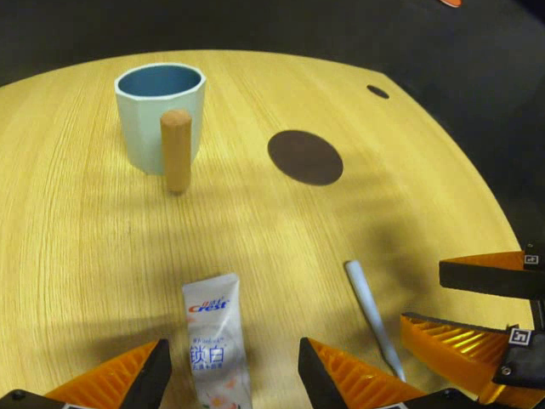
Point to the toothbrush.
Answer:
(372, 318)

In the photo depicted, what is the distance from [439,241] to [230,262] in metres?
0.293

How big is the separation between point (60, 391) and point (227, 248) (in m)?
0.185

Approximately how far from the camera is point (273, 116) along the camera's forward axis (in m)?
0.368

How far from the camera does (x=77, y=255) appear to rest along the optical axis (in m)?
0.188

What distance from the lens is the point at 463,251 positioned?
1.088 ft

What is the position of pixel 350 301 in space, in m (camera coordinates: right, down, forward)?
(0.077, 0.101, 0.232)

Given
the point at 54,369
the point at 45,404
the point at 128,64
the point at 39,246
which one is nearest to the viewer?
the point at 45,404

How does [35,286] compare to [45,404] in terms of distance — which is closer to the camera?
[45,404]

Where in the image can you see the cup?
[154, 111]

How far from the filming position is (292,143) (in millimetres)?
340

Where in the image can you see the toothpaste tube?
[219, 365]

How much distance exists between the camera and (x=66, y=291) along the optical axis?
16.7 centimetres

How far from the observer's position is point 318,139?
1.179ft

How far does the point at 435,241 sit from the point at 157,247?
34.6 cm

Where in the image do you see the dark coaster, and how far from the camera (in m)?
(306, 158), 0.328 m

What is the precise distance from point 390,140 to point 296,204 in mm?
264

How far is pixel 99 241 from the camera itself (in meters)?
0.203

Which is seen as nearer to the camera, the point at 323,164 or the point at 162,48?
the point at 323,164

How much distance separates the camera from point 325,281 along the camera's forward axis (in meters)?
0.237

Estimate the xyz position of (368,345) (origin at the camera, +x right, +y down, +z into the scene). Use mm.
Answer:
(98, 148, 213)
